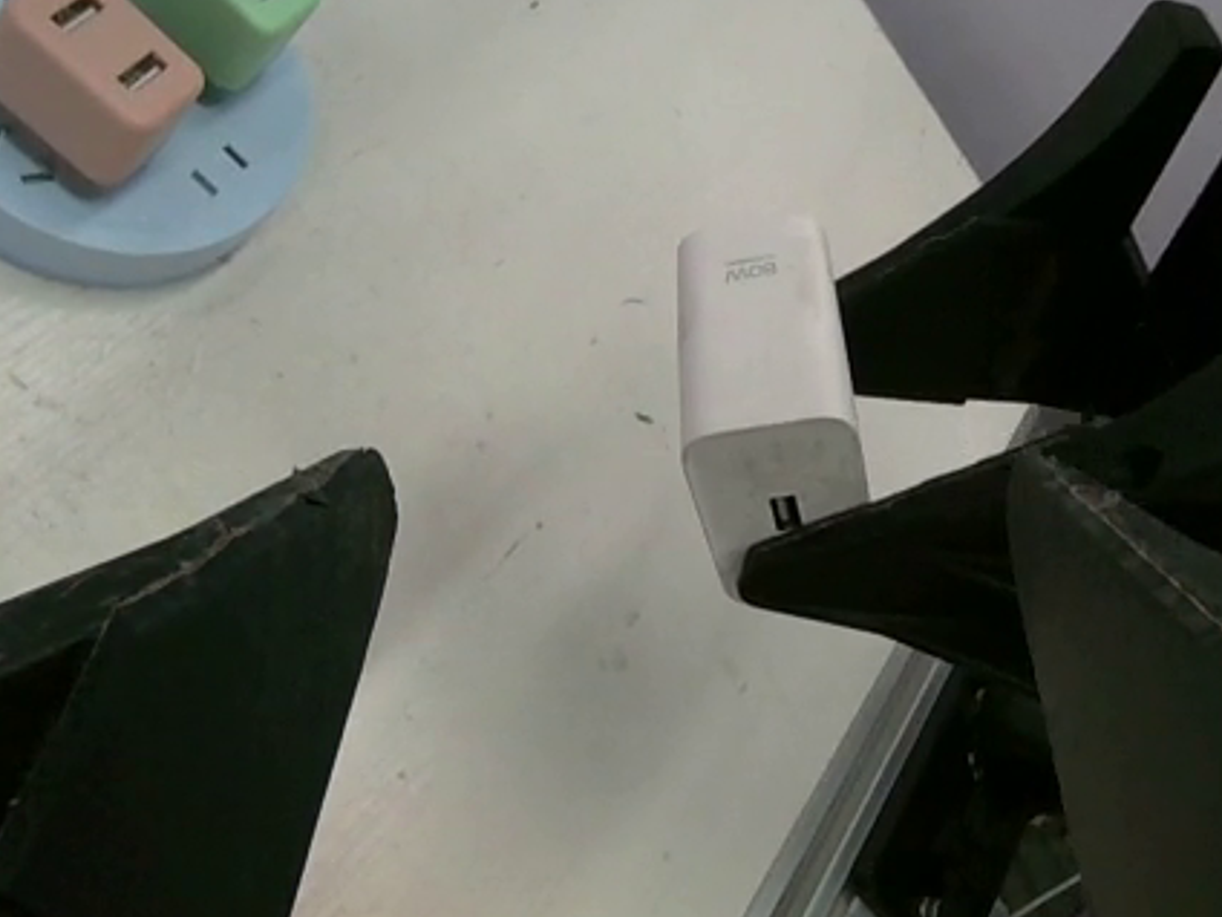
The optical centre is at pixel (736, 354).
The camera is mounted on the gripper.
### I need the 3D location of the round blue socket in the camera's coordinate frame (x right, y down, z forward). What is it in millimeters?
-142, -53, 316

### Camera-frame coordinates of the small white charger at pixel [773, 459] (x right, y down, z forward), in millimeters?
7, 19, 199

